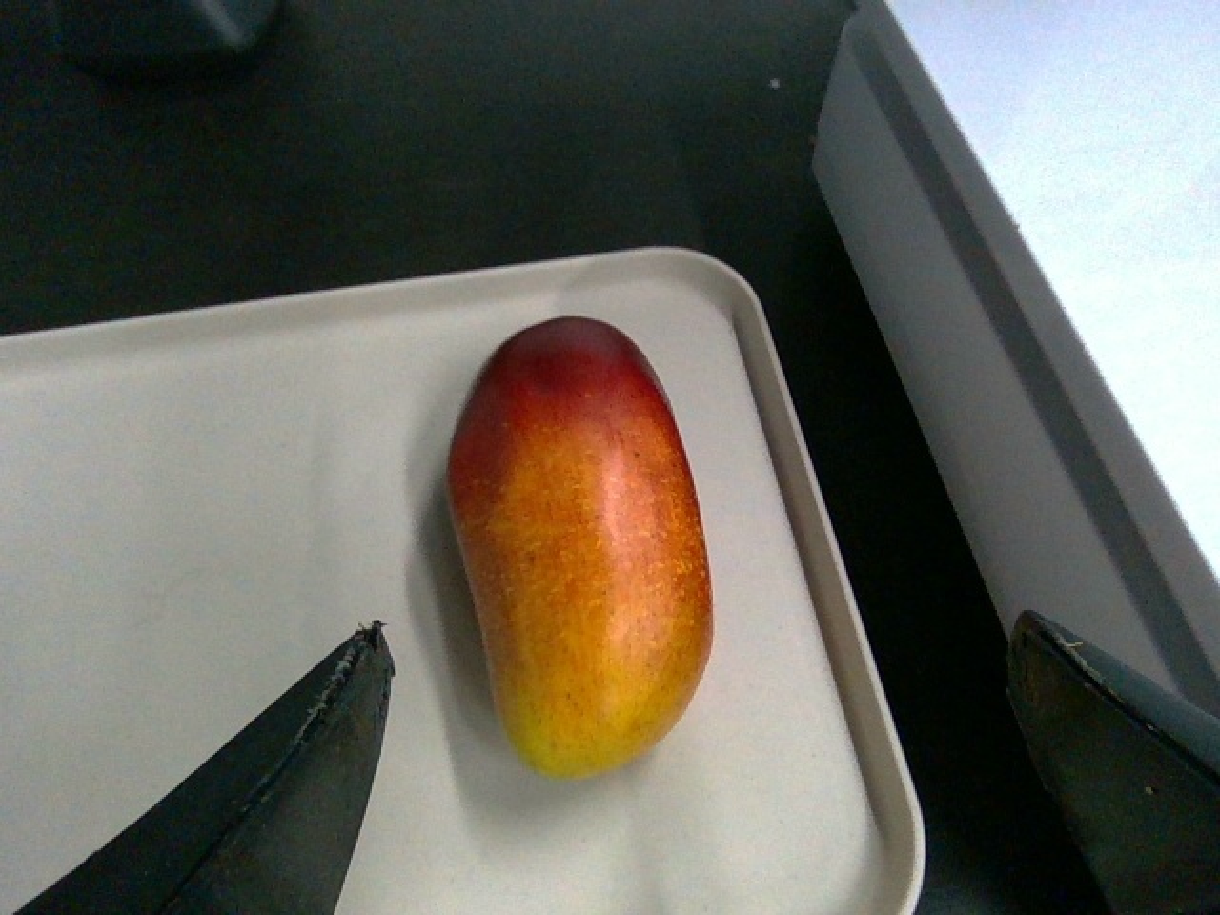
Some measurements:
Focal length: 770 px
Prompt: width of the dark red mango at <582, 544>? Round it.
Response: 6 cm

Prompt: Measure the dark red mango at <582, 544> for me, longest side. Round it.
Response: 11 cm

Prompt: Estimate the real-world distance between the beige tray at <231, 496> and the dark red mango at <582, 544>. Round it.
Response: 13 cm

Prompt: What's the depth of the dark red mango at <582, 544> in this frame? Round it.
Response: 16 cm

